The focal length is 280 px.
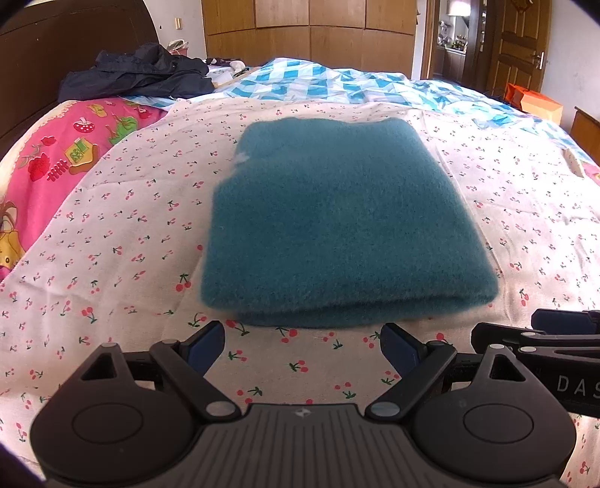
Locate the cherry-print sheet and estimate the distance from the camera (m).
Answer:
[113, 263], 0.232 m

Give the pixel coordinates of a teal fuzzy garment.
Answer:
[338,222]

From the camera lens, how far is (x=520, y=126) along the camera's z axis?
0.53 m

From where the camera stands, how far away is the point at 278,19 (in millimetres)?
1487

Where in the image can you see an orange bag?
(533, 100)

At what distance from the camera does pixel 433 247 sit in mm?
176

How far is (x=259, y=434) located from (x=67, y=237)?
371mm

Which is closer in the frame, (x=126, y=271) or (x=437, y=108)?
(x=126, y=271)

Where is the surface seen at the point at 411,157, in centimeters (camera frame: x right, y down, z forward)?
(10.0, -9.3, 23.0)

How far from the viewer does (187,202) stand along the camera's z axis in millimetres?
290

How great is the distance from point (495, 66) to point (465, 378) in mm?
3181

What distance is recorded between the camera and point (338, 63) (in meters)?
1.74

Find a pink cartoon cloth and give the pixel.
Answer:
(56, 161)

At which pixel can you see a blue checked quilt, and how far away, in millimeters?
[338, 81], 754 millimeters

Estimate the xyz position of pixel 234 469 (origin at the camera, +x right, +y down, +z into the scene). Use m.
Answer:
(-0.013, 0.039, 0.041)

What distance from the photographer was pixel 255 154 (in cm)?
23.4

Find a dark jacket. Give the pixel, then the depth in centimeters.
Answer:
[139,73], 48.6 centimeters

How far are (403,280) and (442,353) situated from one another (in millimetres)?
85

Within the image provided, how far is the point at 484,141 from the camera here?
40.7 cm

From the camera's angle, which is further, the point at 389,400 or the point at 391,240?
the point at 391,240

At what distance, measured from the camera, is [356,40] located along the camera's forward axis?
5.192ft

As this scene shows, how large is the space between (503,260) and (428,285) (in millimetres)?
137
